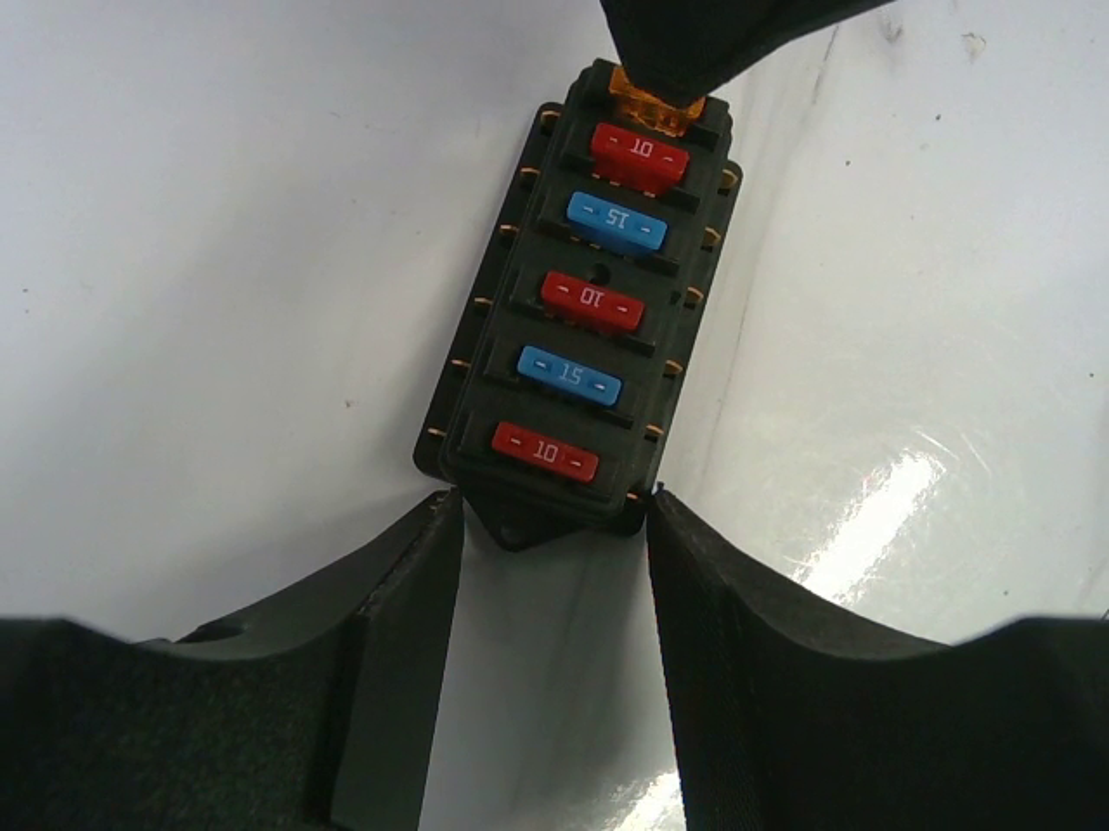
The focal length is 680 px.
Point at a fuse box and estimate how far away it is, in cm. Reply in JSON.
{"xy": [564, 367], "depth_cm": 12.9}
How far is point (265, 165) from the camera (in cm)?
16.1
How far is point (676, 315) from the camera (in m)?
0.138
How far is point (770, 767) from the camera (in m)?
0.063
